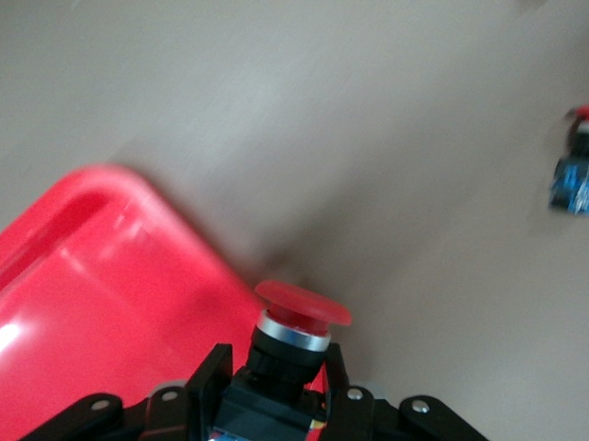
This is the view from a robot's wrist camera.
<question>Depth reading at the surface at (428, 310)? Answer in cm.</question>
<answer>29.4</answer>
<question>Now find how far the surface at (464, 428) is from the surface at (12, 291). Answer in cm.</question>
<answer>28.8</answer>
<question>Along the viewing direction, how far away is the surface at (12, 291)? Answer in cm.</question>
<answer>25.4</answer>
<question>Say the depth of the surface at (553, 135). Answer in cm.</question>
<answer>27.3</answer>
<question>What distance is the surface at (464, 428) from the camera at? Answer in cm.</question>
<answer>9.8</answer>
